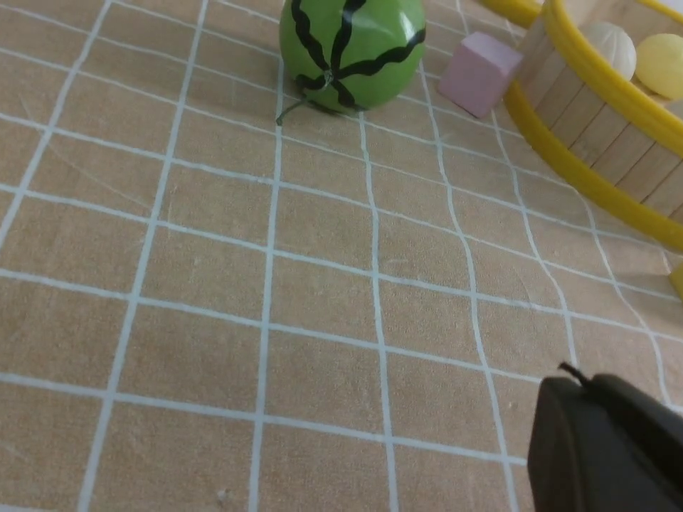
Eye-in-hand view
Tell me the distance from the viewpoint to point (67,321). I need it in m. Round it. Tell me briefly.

Roughly 0.20 m from the viewpoint.

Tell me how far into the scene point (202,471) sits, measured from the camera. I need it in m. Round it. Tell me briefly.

Roughly 0.18 m.

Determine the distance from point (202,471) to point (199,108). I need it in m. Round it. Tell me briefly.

Best guess: 0.17 m.

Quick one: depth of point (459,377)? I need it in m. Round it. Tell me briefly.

About 0.25 m.

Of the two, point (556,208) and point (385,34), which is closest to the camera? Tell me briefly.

Point (385,34) is closest.

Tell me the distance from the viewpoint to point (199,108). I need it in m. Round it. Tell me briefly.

Close to 0.30 m.

